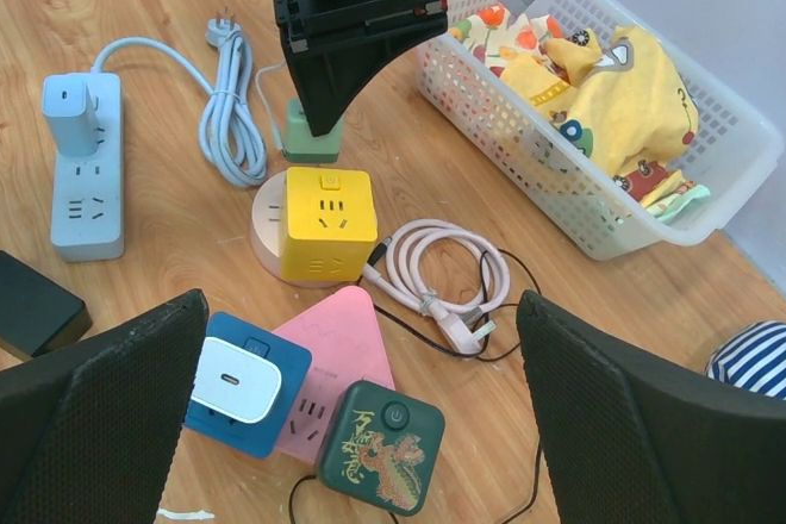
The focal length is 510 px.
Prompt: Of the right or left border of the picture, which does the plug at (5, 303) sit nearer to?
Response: left

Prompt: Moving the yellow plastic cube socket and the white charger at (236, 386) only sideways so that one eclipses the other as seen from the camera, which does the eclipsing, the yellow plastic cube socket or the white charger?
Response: the white charger

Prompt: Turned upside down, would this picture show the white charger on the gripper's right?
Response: yes

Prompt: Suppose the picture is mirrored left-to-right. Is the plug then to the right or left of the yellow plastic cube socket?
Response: right

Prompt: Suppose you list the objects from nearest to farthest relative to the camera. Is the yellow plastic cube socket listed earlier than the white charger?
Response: no

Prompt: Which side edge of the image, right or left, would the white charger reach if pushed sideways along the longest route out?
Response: right

